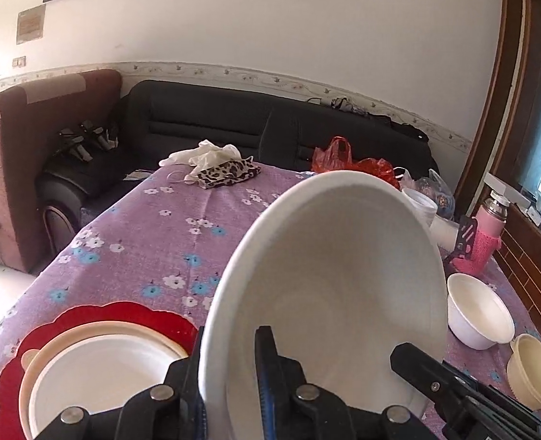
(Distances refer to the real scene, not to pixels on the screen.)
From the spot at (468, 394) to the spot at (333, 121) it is 156.3cm.
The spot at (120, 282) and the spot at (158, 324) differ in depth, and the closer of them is the spot at (158, 324).
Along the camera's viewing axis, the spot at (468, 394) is 9.3cm out.
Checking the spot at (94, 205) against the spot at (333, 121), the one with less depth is the spot at (94, 205).
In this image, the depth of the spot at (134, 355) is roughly 20.2cm.
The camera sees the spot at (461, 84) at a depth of 153.2cm.
